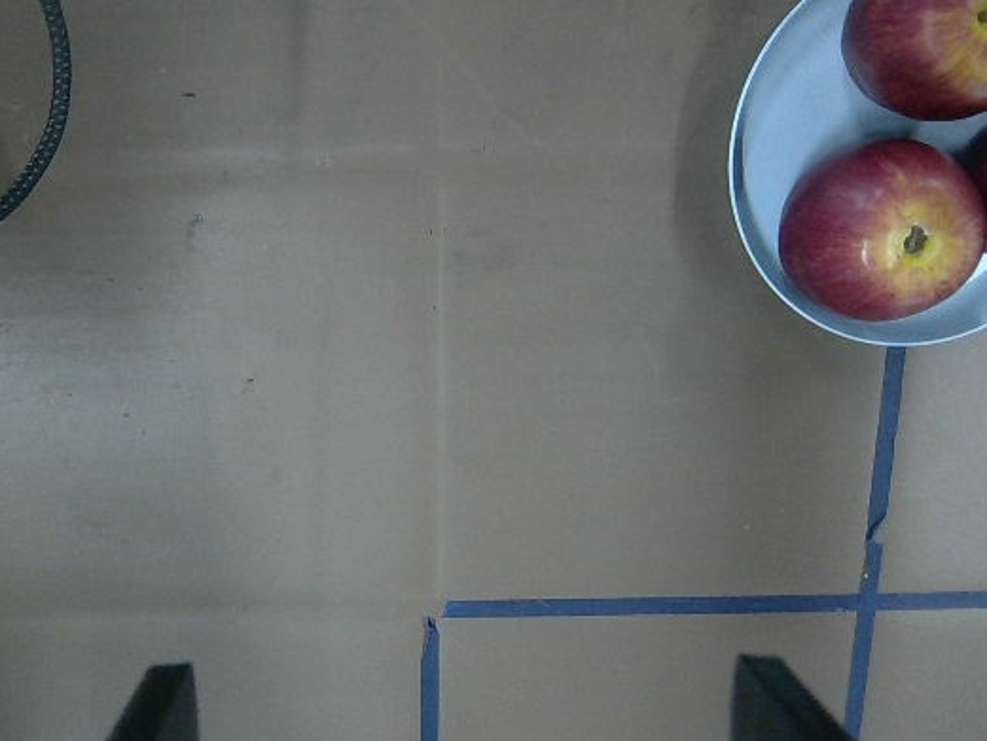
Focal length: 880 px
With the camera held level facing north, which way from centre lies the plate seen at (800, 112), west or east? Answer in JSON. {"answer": "east"}
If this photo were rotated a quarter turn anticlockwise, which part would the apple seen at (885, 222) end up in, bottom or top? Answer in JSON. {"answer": "top"}
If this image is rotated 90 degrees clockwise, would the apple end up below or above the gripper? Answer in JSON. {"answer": "below"}
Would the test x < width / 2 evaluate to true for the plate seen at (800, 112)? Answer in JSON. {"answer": "no"}
